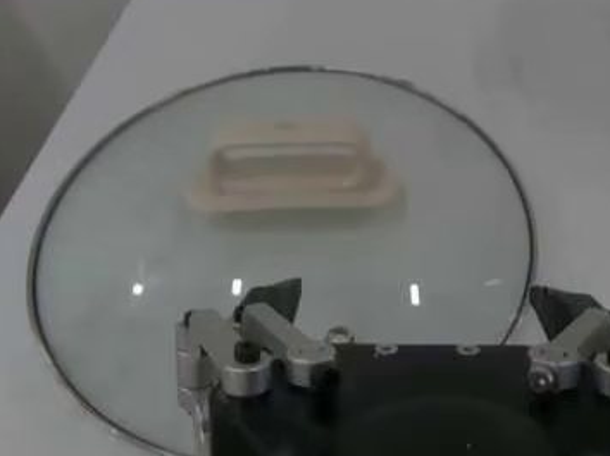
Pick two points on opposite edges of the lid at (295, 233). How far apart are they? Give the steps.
Physical size ≈ 28.7 cm
Opposite edges: (37, 330), (502, 157)
Apparent size = √((502 - 37)² + (330 - 157)²) = 496 px
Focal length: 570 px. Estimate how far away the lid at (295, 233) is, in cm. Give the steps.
Distance = focal length × physical size / apparent size = 570 × 28.7 / 496 = 33.0 cm
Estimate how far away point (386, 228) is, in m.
0.337
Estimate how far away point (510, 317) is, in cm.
30.1
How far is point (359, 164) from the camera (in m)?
0.315
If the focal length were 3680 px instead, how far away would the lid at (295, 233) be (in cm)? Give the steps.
Distance = focal length × physical size / apparent size = 3680 × 28.7 / 496 = 212.9 cm
